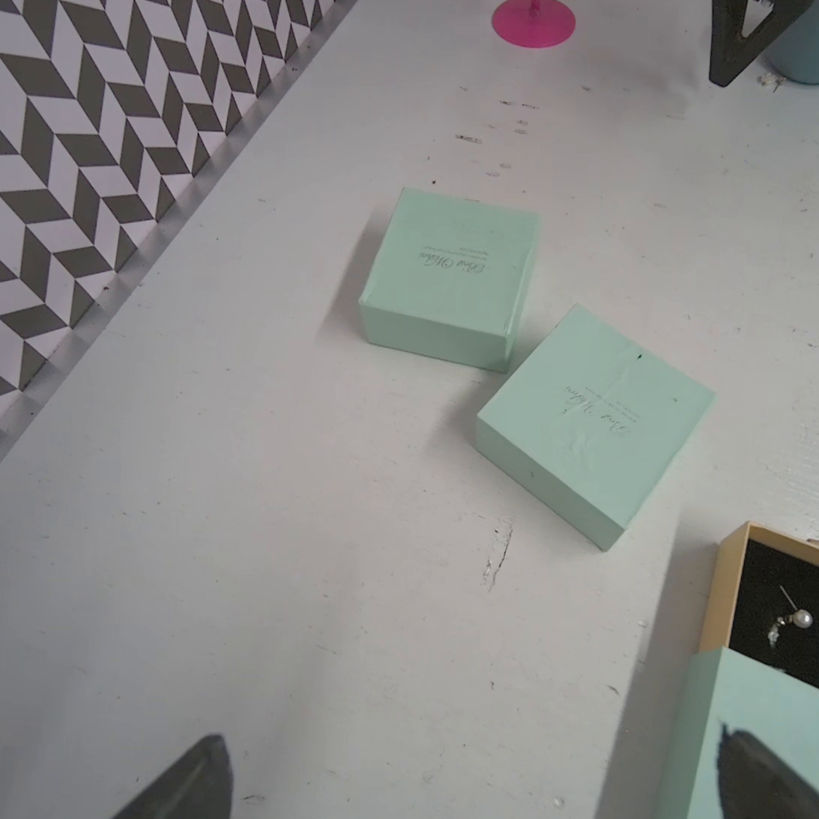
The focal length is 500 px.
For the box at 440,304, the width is nine centimetres.
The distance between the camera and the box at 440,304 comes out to twenty-eight centimetres.
